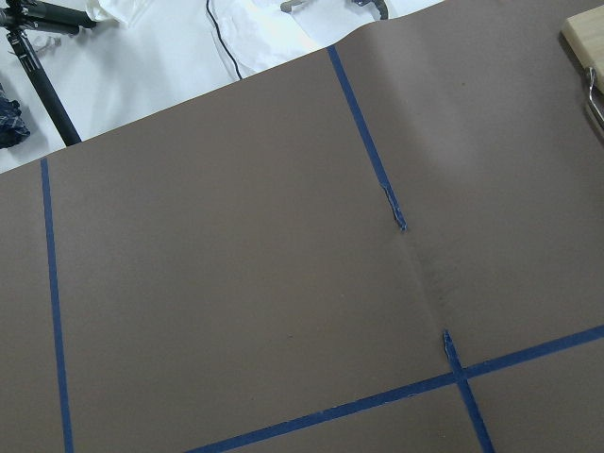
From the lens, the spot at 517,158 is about 45.2cm away.
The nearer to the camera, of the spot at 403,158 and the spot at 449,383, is the spot at 449,383.
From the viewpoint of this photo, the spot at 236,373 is 44.7cm away.
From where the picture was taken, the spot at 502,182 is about 44.8cm away.
